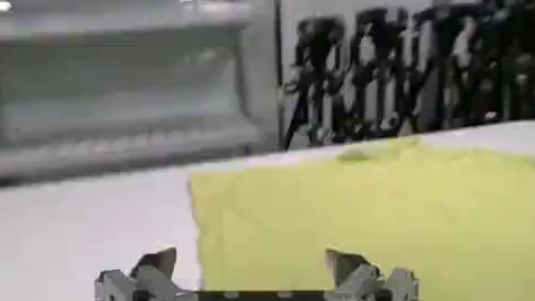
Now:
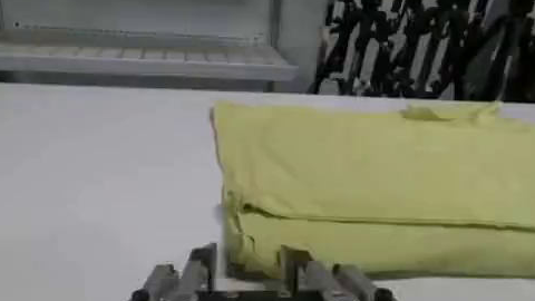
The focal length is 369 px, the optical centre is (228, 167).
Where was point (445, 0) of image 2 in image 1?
[382, 51]
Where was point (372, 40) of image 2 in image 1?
[326, 94]
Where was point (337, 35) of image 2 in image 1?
[296, 95]
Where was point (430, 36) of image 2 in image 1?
[377, 82]
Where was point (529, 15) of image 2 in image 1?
[455, 52]
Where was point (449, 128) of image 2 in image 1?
[378, 165]
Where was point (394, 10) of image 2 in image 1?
[336, 68]
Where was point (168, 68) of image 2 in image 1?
[154, 149]
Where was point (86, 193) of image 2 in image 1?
[101, 260]
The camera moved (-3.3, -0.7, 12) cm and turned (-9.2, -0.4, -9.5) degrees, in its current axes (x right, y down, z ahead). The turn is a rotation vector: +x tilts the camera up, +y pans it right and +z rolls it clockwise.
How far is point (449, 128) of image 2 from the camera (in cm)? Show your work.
In image 1: (378, 165)
Lens distortion: small
Without the rotation = (378, 165) rotated by (9.2, 0.4, 9.5) degrees = (385, 131)
Disparity in x = 385 - 449 = -64 px
Pixels from centre = 385 - 228 = 157 px
Depth = (focal length · move right - pixels from centre · move ahead) / disparity = (369 · (-3.3) - 157 · 12) / (-64) = (-1217.7 - 1884) / (-64) = -3101.7 / (-64) = 48.5 cm
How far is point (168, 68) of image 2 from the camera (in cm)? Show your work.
In image 1: (154, 149)
Lens distortion: small
Without the rotation = (154, 149) rotated by (9.2, 0.4, 9.5) degrees = (164, 77)
Disparity in y = 77 - 68 = 9 px, too small to triangulate
Depth by eye ≈ 94.3 cm
